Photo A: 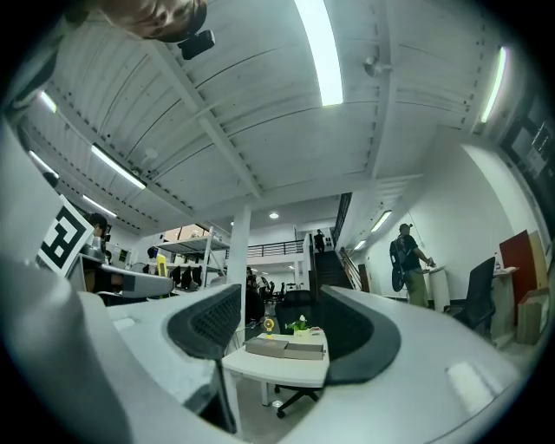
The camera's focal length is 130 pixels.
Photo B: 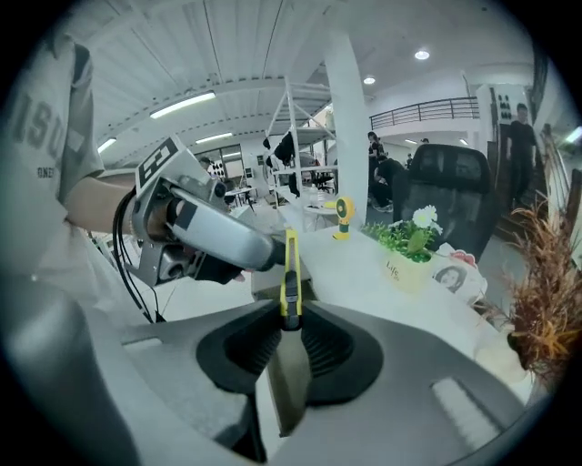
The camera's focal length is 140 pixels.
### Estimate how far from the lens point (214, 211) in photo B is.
0.08 metres

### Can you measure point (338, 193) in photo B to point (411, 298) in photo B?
1.40 metres

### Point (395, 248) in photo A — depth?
1.83 metres

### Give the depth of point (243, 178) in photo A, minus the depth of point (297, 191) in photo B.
0.50 metres

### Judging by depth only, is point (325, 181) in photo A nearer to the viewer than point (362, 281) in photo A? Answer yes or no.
Yes

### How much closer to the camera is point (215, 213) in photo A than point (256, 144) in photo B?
2.02 metres

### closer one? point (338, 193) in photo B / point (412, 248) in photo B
Point (412, 248) in photo B

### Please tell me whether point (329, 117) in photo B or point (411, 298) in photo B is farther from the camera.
Point (329, 117) in photo B

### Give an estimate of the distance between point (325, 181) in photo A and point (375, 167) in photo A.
0.84 metres

